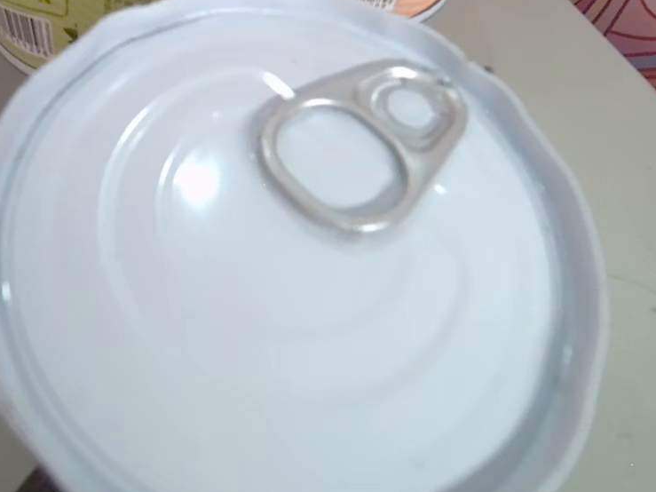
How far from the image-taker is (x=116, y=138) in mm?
70

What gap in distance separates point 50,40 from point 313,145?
3.77 inches

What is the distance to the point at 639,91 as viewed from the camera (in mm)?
191

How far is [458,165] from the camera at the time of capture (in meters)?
0.081

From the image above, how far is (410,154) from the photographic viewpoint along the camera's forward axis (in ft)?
0.256

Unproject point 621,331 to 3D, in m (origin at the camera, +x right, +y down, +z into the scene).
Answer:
(0.066, 0.017, 0.151)

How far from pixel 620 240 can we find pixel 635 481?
54 millimetres

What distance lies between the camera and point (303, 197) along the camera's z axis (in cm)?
7.0

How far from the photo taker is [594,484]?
133 millimetres

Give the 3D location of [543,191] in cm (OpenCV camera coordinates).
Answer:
(2.7, -0.7, 8.2)

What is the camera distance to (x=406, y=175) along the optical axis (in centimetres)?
7.6

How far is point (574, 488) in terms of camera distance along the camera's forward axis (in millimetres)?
132

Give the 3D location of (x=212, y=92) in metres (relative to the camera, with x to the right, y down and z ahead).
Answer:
(-0.016, -0.019, 0.077)

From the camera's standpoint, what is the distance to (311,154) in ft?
0.246
